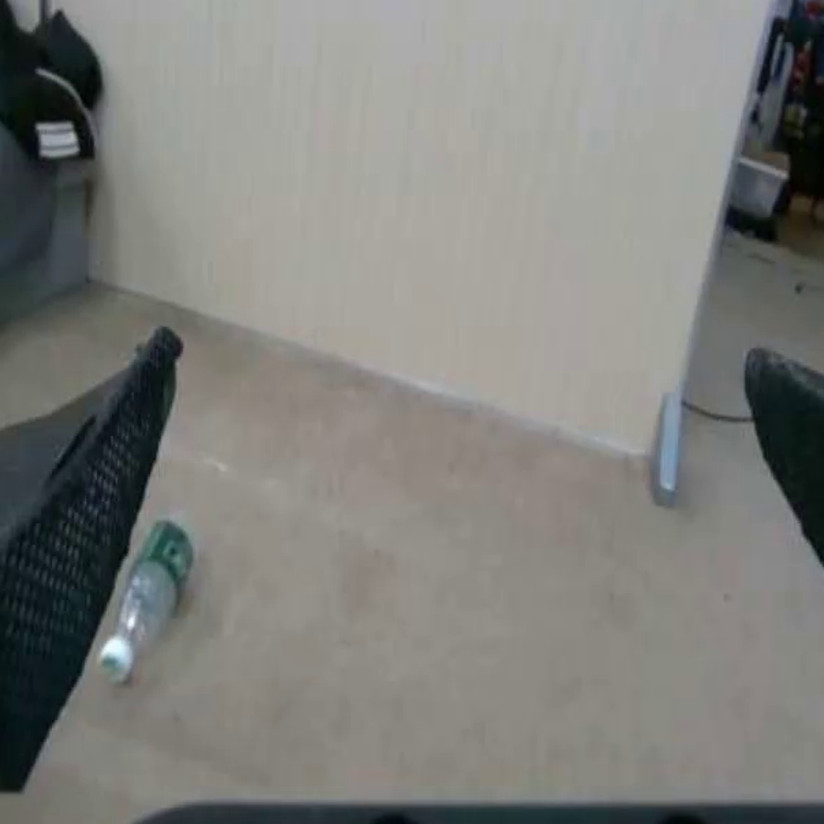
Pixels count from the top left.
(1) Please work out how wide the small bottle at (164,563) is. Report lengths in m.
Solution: About 0.050 meters
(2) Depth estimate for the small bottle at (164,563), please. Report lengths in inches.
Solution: About 28.5 inches
